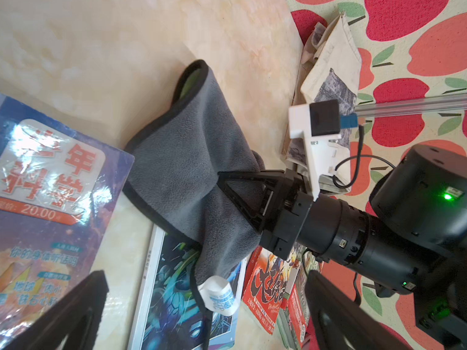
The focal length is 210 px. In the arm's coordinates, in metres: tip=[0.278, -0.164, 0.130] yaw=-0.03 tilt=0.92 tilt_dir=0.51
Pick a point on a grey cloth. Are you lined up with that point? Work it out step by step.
Grey cloth: pixel (192, 143)
Spot straight below the gripper: (101, 222)
Gap right in the picture ≈ 0.075 m
Gap up in the picture ≈ 0.062 m
Picture right, in the arm's axes = (cos(yaw), sin(yaw)) = (cos(-0.03), sin(-0.03)) = (1.000, -0.030)
Picture up, in the arm's axes = (-sin(yaw), cos(yaw)) = (0.030, 1.000)
Move = gap right × picture right + gap up × picture up = 0.075 × (1.000, -0.030) + 0.062 × (0.030, 1.000) = (0.077, 0.060) m
Target = tip + move = (0.278, -0.164) + (0.077, 0.060) = (0.355, -0.104) m
Length of the move = √(0.077² + 0.060²) = 0.098 m
Lined up (within 0.02 m)? 0.098 ≥ 0.02, so no
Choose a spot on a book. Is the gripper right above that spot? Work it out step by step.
Book: pixel (167, 323)
Spot straight below the gripper: (101, 222)
Gap right in the picture ≈ 0.063 m
Gap up in the picture ≈ -0.118 m
Picture right, in the arm's axes = (cos(yaw), sin(yaw)) = (cos(-0.03), sin(-0.03)) = (1.000, -0.030)
Picture up, in the arm's axes = (-sin(yaw), cos(yaw)) = (0.030, 1.000)
Move = gap right × picture right + gap up × picture up = 0.063 × (1.000, -0.030) + (-0.118) × (0.030, 1.000) = (0.059, -0.120) m
Target = tip + move = (0.278, -0.164) + (0.059, -0.120) = (0.337, -0.284) m
Length of the move = √(0.059² + (-0.120)²) = 0.134 m
Lined up (within 0.02 m)? 0.134 ≥ 0.02, so no
